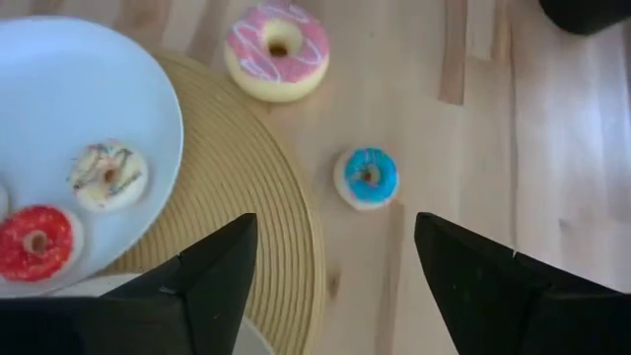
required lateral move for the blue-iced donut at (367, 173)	right
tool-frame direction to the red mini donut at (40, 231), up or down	down
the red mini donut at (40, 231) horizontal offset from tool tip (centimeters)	left by 18
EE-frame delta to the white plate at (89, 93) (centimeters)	left by 18, up by 3 and forward by 15
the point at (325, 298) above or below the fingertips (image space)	below
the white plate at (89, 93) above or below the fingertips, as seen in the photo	above
